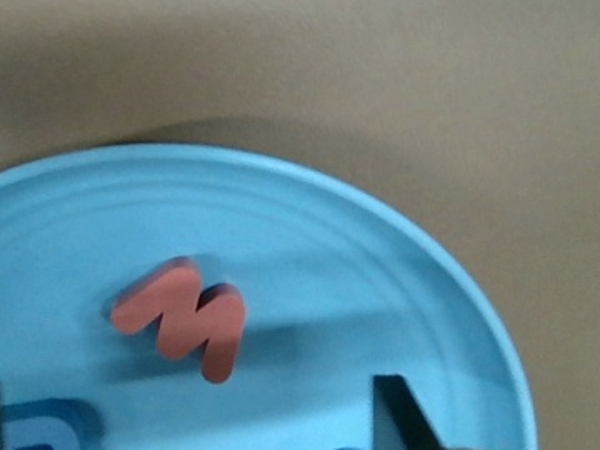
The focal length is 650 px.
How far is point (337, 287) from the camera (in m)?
0.176
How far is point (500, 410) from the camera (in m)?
0.172
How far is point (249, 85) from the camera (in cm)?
16.6
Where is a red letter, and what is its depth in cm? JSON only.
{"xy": [177, 319], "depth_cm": 17.1}
